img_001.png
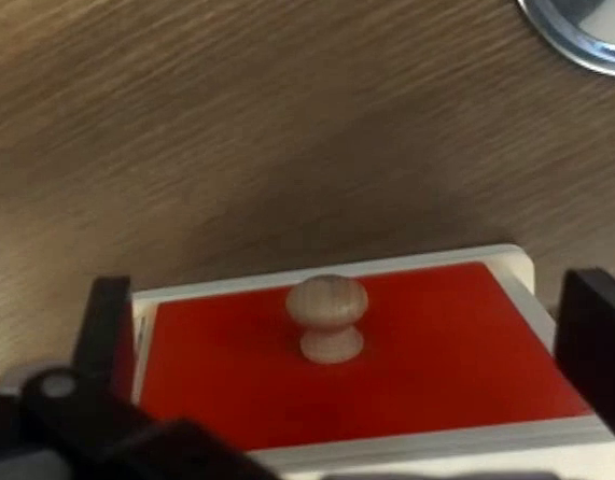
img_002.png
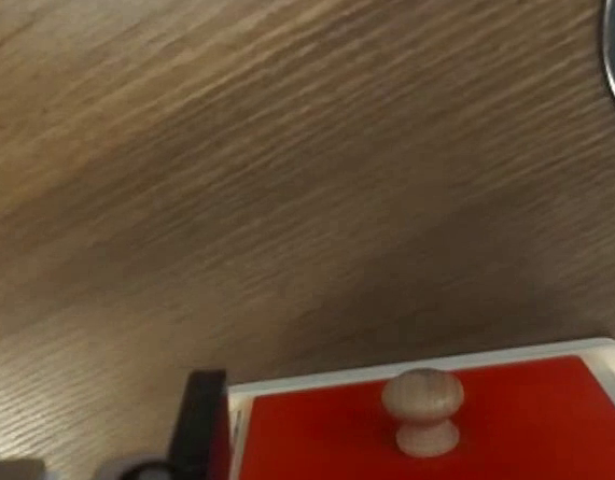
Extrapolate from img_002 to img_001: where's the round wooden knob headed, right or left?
Left
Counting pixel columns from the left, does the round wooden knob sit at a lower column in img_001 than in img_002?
Yes
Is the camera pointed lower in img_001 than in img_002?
Yes
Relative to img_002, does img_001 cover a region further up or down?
Down
